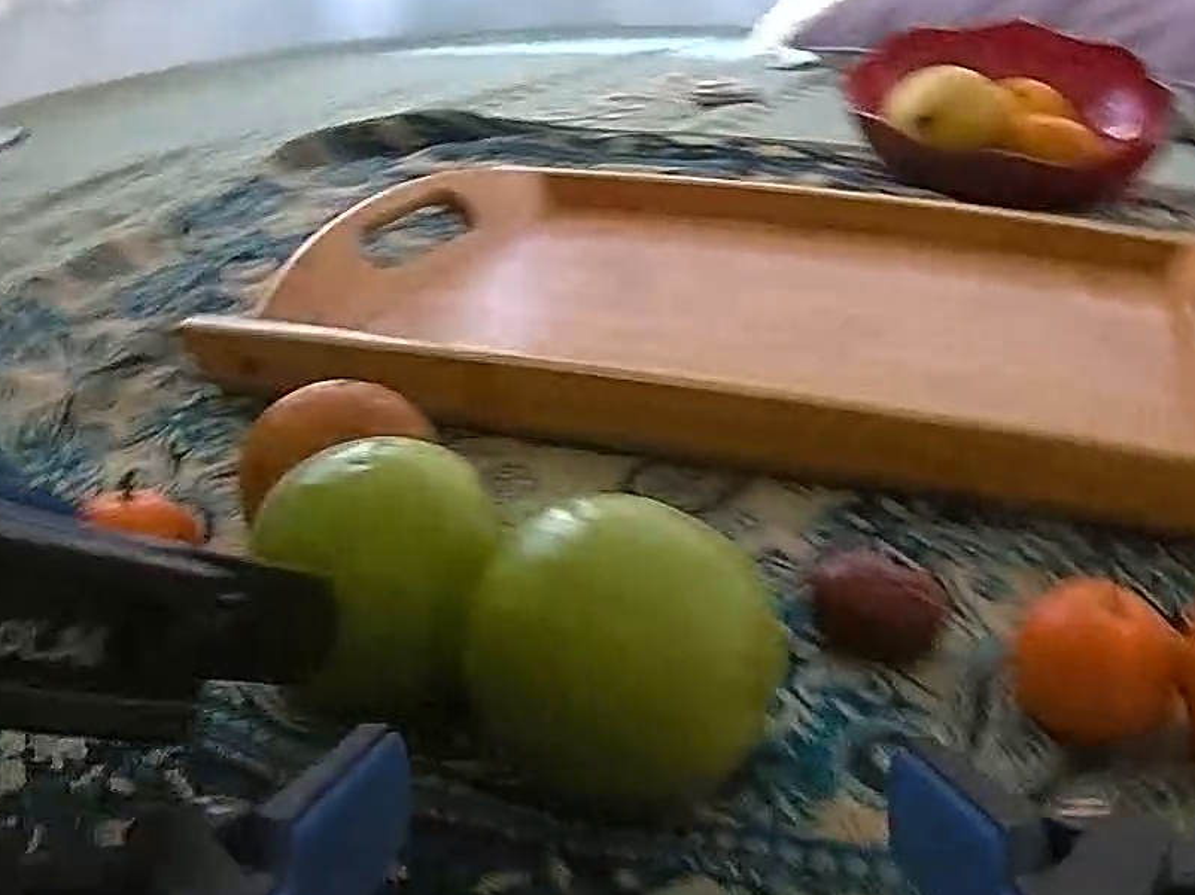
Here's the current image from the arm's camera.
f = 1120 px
Question: If you kept only the pixel columns with index above width / 2, would the red bowl near (x=1103, y=78) still be visible?
Answer: Yes.

Question: Is the horizontal gap from the wooden tray near (x=805, y=334) to the right edge bigger than half the image width?
Answer: No.

